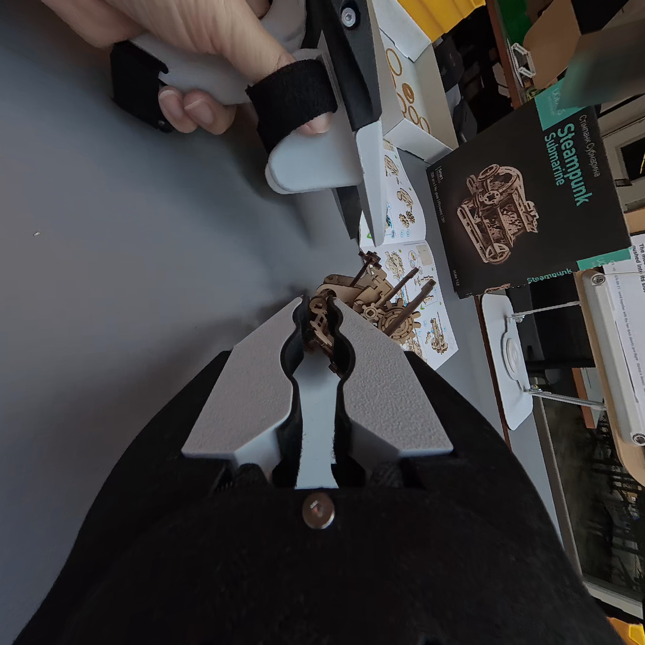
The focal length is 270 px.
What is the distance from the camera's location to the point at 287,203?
0.213m

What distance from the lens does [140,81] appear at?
0.131 meters

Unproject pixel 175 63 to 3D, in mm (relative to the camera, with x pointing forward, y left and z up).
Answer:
(128, 69, 122)

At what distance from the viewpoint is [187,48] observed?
11.5 cm

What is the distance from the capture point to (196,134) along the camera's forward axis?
17.3 cm

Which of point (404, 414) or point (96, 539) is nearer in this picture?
point (96, 539)

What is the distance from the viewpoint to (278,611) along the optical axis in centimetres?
3.9

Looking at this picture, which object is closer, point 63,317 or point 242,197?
point 63,317

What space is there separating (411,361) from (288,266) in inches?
5.35

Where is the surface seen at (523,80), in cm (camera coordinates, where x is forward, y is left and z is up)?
(155.4, -115.5, 139.2)

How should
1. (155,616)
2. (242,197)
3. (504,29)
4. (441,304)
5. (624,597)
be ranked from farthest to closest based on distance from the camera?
(624,597)
(504,29)
(441,304)
(242,197)
(155,616)

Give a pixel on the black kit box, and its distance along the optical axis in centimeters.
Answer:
(523,195), 31.5 centimeters

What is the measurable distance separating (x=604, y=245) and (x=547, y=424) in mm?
4191

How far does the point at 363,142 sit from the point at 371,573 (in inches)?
6.20

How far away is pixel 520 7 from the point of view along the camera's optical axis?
150.7cm

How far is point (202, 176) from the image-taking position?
6.72 inches

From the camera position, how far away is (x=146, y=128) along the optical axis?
15.4cm

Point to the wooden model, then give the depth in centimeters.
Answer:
(366, 307), 15.1 centimeters

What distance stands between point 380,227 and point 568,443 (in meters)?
5.348
